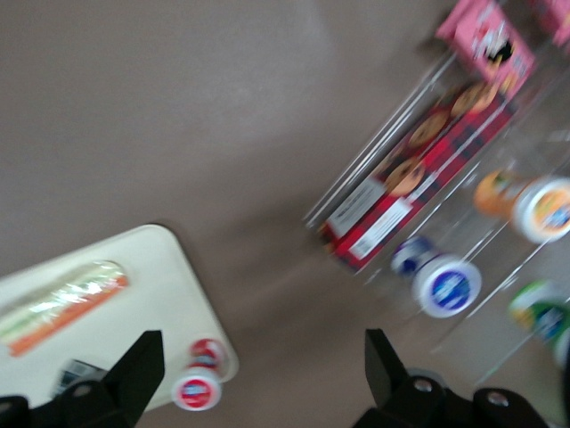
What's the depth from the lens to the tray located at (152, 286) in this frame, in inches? 18.8 inches
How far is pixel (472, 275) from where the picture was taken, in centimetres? 31.8 centimetres
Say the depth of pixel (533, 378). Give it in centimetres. 56.5 centimetres
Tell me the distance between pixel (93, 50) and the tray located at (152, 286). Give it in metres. 0.307 metres
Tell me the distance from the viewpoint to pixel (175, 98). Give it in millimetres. 420 millimetres
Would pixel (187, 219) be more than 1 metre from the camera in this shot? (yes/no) No
